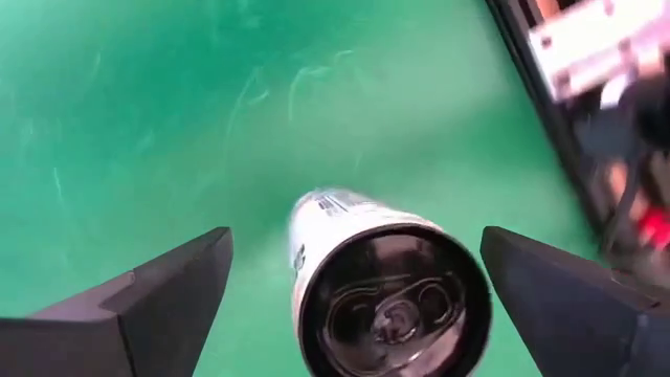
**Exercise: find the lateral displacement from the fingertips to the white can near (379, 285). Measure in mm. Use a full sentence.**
To line the gripper up with the white can near (379, 285), it needs to move 4 mm right.

